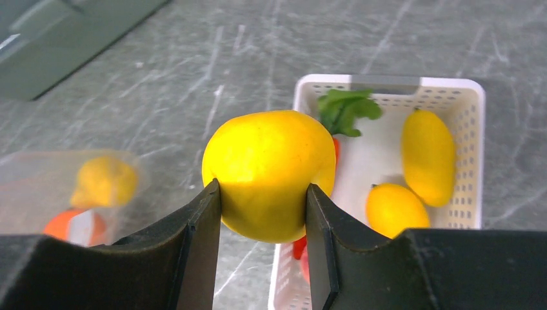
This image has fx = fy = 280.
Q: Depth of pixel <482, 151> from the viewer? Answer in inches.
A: 11.5 in
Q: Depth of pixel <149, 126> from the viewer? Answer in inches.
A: 19.4 in
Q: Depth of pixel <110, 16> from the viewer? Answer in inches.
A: 19.1 in
